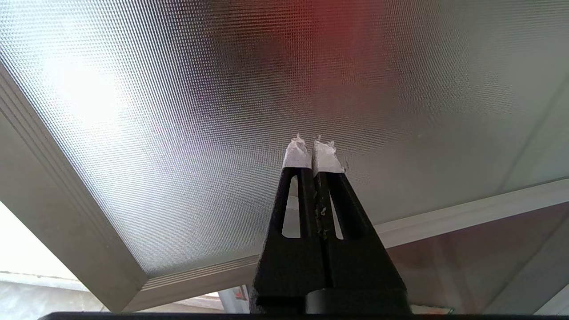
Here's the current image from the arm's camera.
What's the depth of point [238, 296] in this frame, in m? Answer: The camera is 0.641 m from point [238, 296].
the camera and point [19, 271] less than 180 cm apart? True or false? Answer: True.
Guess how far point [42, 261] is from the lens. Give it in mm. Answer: Maybe 1142 mm.
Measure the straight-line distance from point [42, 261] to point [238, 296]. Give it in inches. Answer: Around 39.7 in, point to point.
